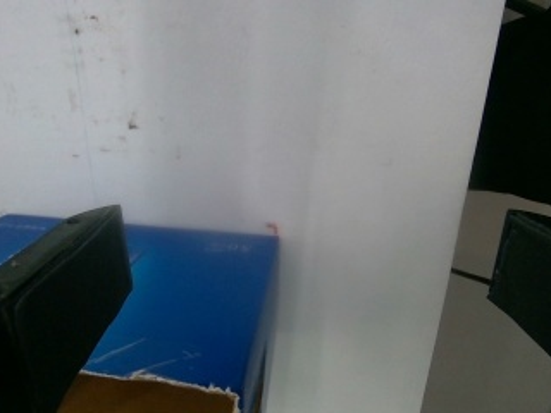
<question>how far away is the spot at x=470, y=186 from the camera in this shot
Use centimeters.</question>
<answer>The camera is 43.4 cm from the spot at x=470, y=186.</answer>
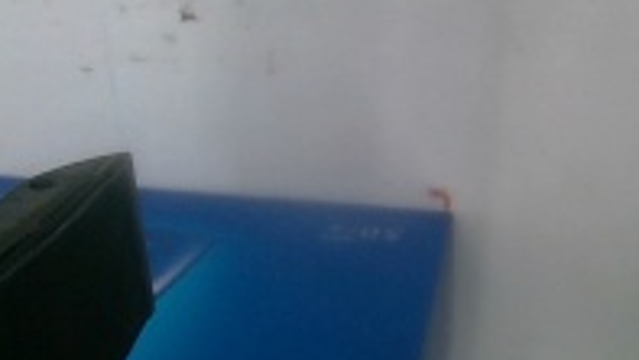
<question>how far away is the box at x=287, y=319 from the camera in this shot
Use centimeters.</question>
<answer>The camera is 24.2 cm from the box at x=287, y=319.</answer>
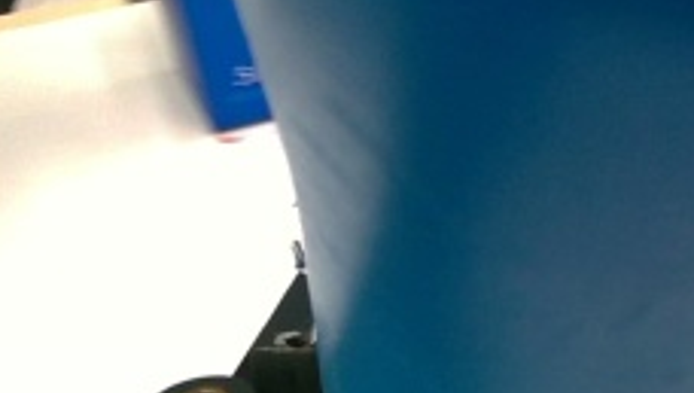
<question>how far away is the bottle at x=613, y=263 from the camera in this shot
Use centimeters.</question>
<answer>The camera is 4.4 cm from the bottle at x=613, y=263.</answer>
